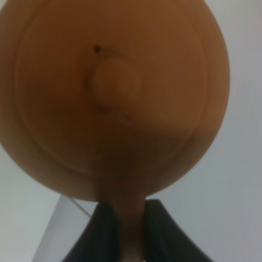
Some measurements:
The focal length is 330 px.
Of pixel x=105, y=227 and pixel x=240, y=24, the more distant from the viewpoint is pixel x=240, y=24.
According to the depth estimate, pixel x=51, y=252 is 44 centimeters from the camera.
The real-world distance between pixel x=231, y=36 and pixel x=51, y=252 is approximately 34 centimeters.
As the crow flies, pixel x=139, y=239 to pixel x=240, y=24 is 25 centimeters.
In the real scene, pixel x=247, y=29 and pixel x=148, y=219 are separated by 25 centimeters, point to point.
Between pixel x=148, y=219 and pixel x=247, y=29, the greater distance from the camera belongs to pixel x=247, y=29.
